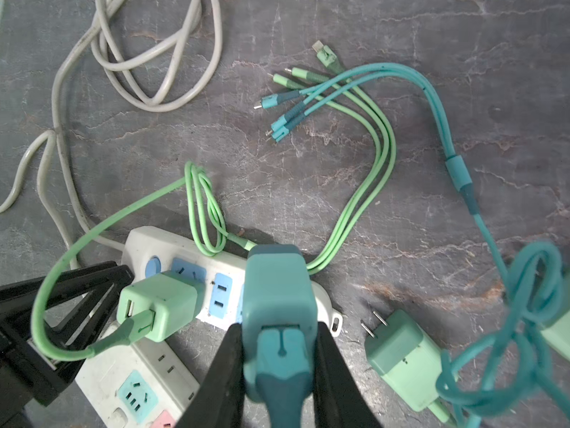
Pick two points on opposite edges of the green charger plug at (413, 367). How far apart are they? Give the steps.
Physical size ≈ 4.1 cm
Edge pixels: (392, 388), (437, 345)
Size in the image = √((437 - 392)² + (388 - 345)²) = 62 px
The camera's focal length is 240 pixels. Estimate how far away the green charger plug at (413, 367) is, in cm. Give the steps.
Depth = focal length · physical size / size in the image = 240 · 4.1 / 62 = 15.9 cm
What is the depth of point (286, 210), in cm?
21.2
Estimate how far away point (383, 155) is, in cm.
18.8
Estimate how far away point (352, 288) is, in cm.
19.8
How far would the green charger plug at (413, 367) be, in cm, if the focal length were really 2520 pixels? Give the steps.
Depth = focal length · physical size / size in the image = 2520 · 4.1 / 62 = 166.6 cm
